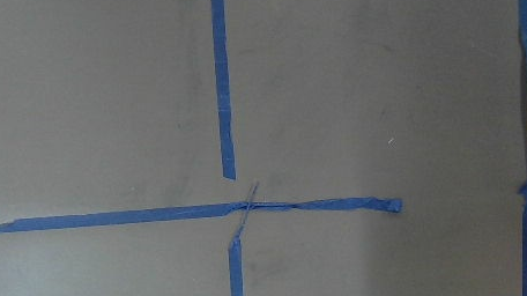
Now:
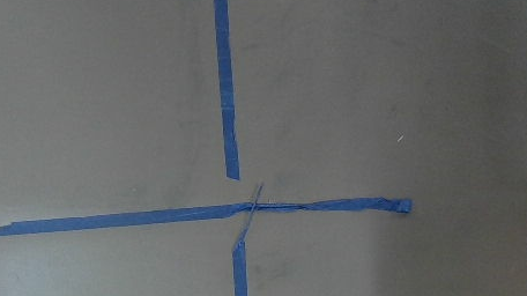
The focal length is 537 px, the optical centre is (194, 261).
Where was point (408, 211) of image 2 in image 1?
[398, 210]
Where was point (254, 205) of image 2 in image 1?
[250, 204]
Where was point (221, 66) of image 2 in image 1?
[218, 70]
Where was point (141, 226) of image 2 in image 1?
[140, 223]
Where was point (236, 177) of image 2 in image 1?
[232, 177]
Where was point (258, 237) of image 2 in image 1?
[253, 235]
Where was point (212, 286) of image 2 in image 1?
[208, 282]
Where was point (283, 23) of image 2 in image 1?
[278, 29]
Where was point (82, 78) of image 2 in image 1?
[84, 80]
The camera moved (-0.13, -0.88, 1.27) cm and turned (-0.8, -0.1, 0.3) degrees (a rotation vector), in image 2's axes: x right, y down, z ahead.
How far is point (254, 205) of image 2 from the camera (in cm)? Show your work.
Match in image 1: (250, 204)
Lens distortion: small
Without the rotation = (250, 204) rotated by (0.8, 0.1, -0.3) degrees = (251, 196)
Disparity in y = 196 - 205 = -9 px, too small to triangulate
Depth ~ 41.5 cm
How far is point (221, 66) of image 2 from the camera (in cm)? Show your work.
Match in image 1: (218, 70)
Lens distortion: small
Without the rotation = (218, 70) rotated by (0.8, 0.1, -0.3) degrees = (218, 61)
Disparity in y = 61 - 66 = -5 px, too small to triangulate
Depth ~ 40.1 cm
